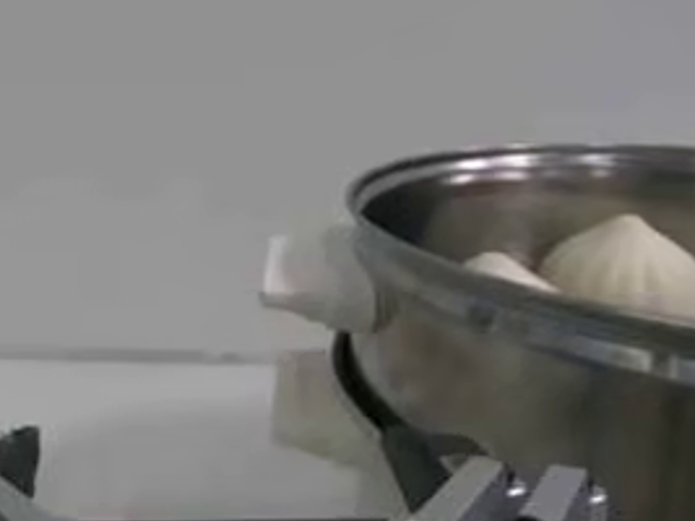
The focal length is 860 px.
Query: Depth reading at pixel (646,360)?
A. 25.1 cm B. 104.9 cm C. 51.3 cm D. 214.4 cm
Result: A.
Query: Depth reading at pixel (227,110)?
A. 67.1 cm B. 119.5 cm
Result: A.
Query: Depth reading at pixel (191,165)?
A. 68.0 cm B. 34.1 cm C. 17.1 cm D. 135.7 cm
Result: A.
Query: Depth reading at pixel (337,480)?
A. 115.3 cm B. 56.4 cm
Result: B.
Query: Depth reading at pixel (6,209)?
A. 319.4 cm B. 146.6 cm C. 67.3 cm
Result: C.
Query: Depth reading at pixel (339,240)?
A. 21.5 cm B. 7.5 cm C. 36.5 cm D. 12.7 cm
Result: C.
